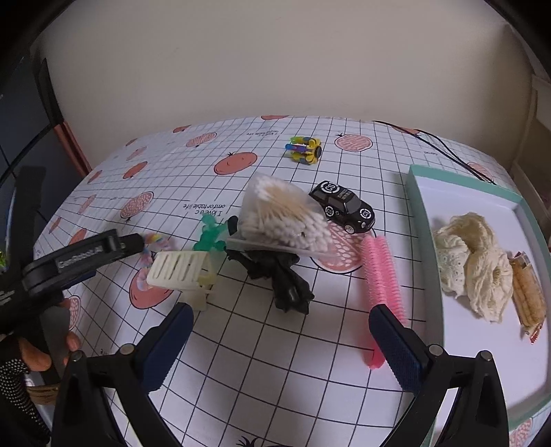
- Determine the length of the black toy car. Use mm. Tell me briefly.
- Around 68 mm, longest side.
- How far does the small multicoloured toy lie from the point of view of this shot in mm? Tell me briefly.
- That's 256 mm.
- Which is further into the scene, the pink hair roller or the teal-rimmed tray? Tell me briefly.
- I think the teal-rimmed tray.
